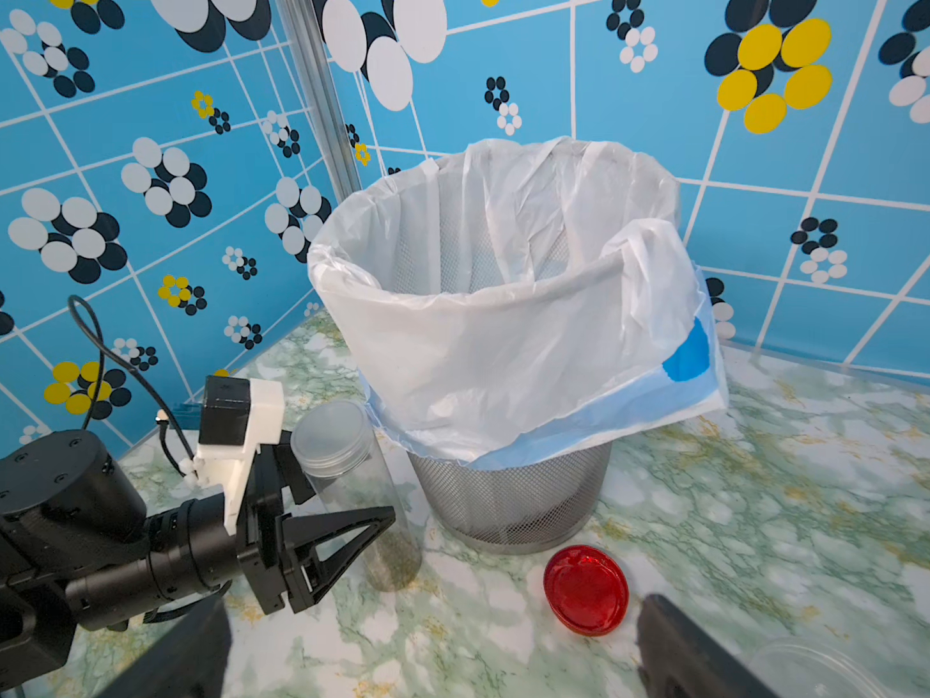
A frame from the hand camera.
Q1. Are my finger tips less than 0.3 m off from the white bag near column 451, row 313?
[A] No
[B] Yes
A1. [B] Yes

